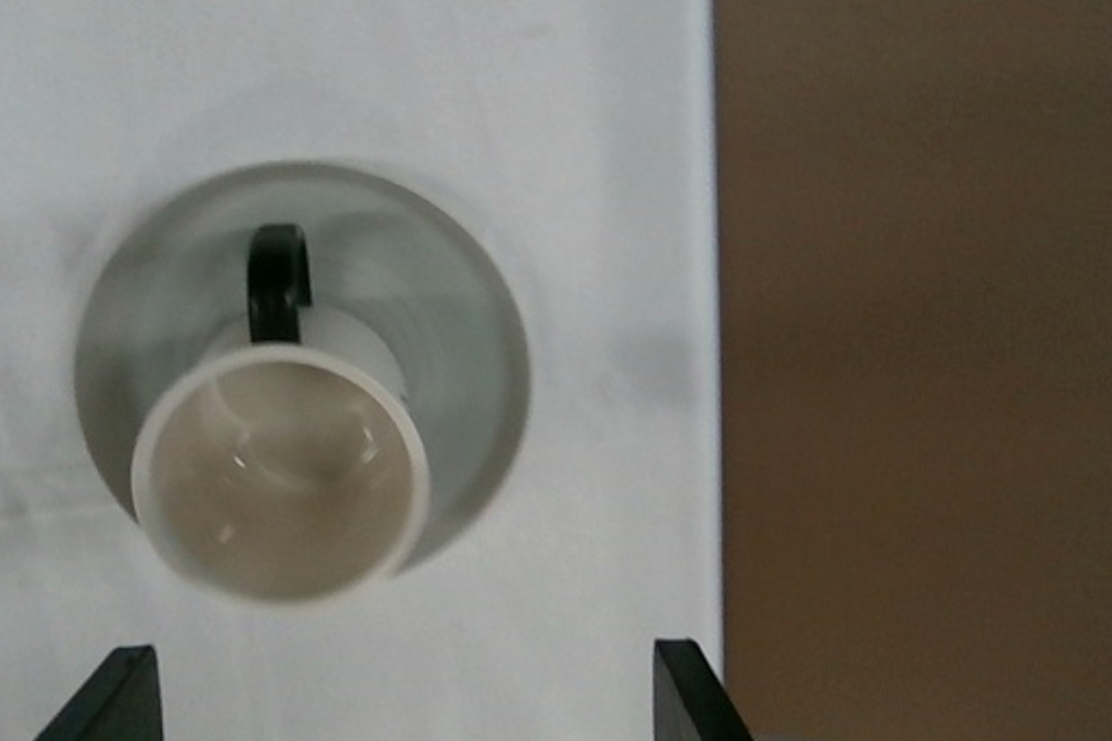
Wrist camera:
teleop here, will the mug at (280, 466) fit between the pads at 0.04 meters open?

No

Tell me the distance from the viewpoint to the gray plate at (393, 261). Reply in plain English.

Roughly 0.333 meters.

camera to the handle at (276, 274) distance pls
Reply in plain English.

It's 0.284 meters away.

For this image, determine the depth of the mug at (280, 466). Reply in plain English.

It's about 0.348 meters away.

